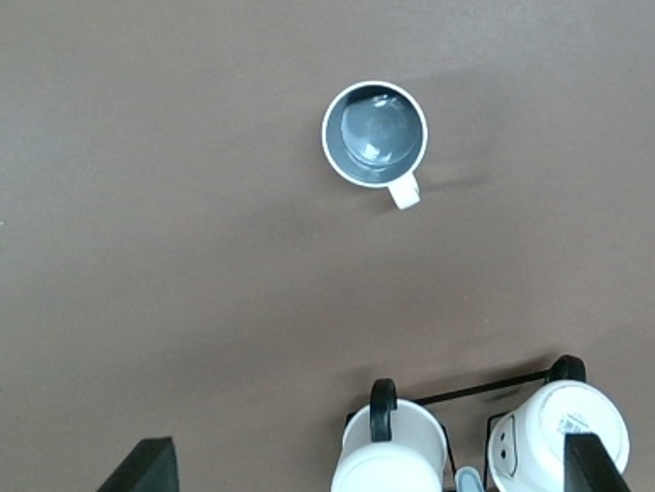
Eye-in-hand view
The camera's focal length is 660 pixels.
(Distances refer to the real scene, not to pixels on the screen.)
How far is it from the spot at pixel 284,263 over to the spot at pixel 136,290?
Answer:
Just about 14.8 cm.
For this image, determine the depth of the spot at pixel 642,195.
Answer:
That's 57.2 cm.
how about the spot at pixel 50,14, is it farther than 80 cm from the camera
True or false?
Answer:
False
Depth to the spot at pixel 46,2, please.
Answer:
Roughly 61.2 cm from the viewpoint.
